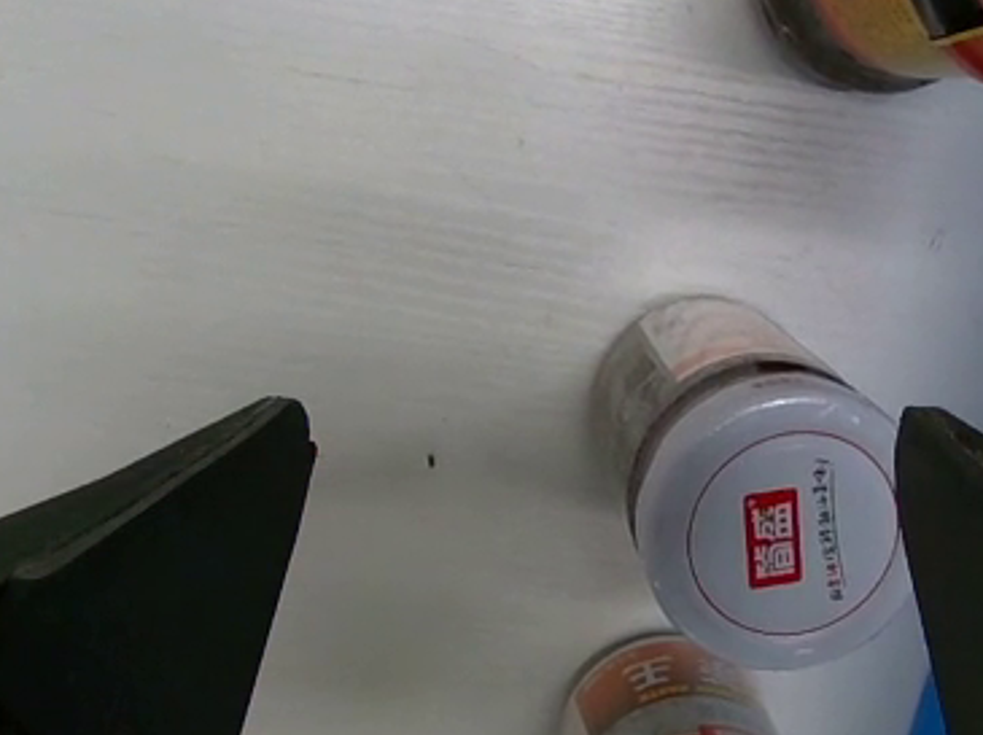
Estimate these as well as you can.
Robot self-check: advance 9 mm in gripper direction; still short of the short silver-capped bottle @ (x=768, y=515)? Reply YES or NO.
YES.
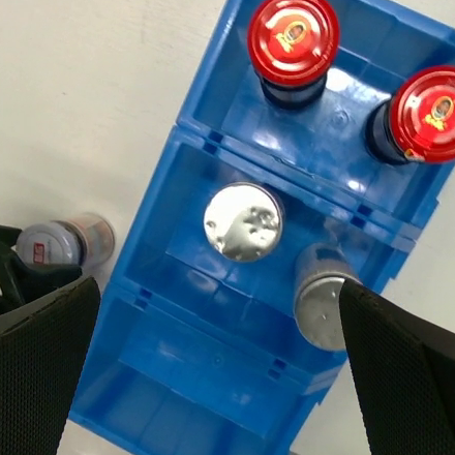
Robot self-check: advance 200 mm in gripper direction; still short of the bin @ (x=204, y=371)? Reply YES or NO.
NO.
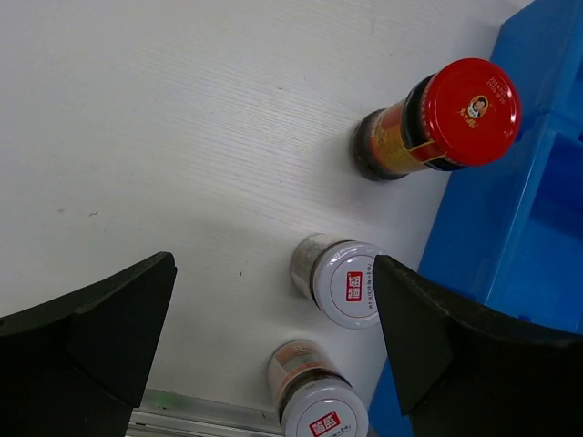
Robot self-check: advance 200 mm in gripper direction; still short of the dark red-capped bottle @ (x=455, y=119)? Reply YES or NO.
NO.
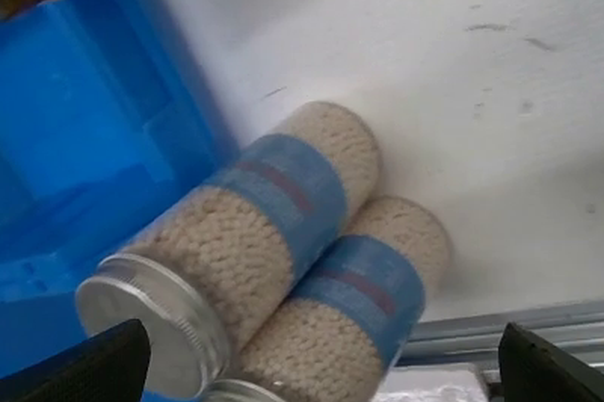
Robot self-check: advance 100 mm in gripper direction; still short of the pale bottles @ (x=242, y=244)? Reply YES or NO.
NO.
